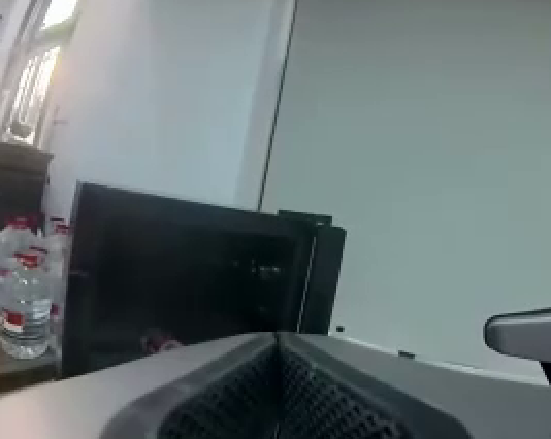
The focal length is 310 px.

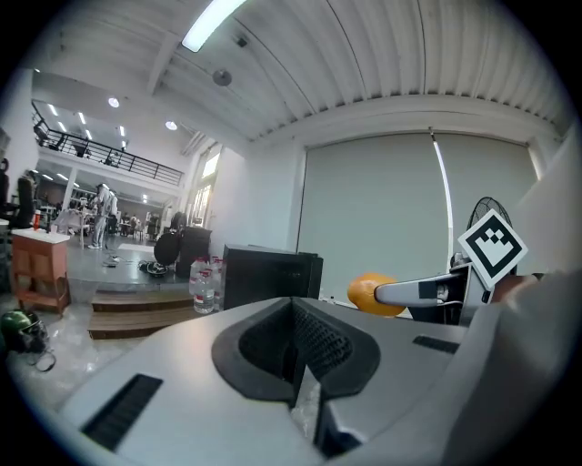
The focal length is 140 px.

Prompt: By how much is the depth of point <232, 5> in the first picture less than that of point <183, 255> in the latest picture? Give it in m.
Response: 0.31 m.

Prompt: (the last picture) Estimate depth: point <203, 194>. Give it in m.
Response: About 4.75 m.

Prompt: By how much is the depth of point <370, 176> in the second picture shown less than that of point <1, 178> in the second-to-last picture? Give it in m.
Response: 0.26 m.

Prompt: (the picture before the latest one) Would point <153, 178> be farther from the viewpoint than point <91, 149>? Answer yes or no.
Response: No.

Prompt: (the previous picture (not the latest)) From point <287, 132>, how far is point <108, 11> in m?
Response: About 2.52 m.

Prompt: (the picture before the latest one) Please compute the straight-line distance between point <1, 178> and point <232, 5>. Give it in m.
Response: About 2.13 m.

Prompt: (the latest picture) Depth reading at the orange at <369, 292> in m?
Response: About 0.18 m.

